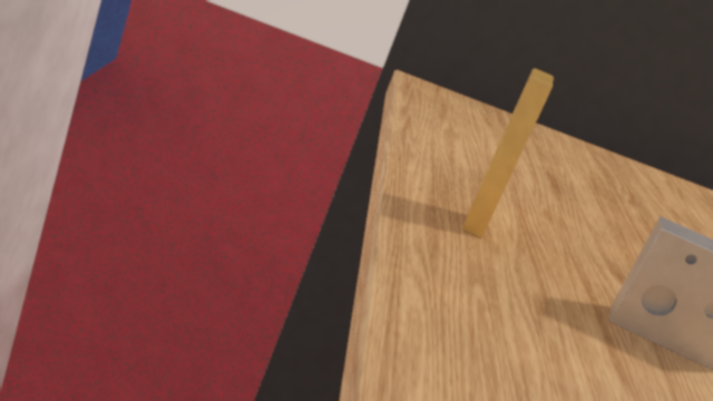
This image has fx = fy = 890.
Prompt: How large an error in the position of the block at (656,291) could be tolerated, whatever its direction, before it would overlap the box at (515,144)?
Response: 4 inches

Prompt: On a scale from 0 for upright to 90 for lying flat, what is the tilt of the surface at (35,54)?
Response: 0 deg

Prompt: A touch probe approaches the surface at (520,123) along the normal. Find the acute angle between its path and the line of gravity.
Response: 90 deg

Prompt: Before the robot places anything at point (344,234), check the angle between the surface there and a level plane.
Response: 90 deg

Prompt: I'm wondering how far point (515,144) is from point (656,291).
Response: 5 inches

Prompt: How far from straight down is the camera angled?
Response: 69 deg

